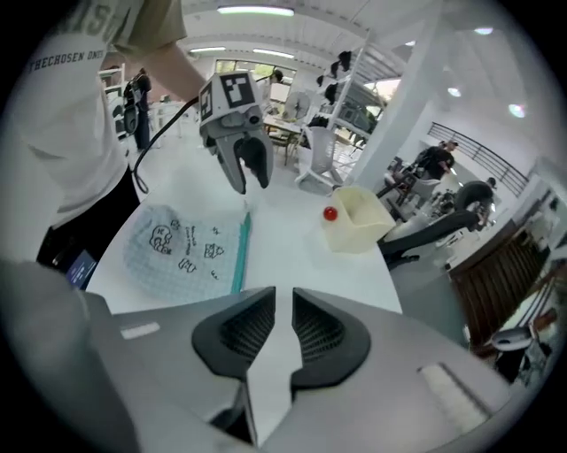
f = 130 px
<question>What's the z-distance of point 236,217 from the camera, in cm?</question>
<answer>26.0</answer>
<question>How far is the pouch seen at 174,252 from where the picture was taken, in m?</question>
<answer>0.156</answer>
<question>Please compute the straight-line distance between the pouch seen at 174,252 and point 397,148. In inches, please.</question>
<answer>64.3</answer>
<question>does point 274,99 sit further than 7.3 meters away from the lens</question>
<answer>No.</answer>
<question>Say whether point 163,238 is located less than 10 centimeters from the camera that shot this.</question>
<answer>No.</answer>
